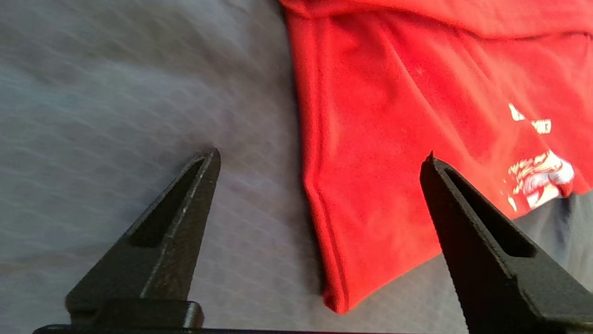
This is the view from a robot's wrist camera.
Seen from the camera, point <317, 279> lies at a depth of 14.4cm.
The picture puts point <383, 272> at a depth of 15.0cm.
The camera sees point <294, 100> at a depth of 13.1cm.
Measured from the camera, point <194, 34> is 10.4cm away.
The camera depth at point <100, 289> is 6.1cm.
In terms of distance to the camera, between point <145, 14> and point <517, 129> the larger belongs to point <517, 129>.
